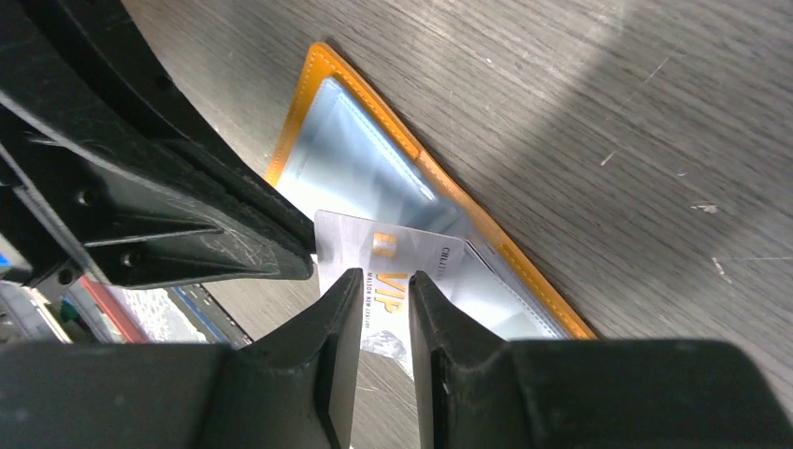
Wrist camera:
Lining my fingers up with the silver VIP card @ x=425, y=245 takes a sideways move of 0.016 m to the right.
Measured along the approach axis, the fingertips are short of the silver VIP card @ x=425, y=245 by 0.009 m.
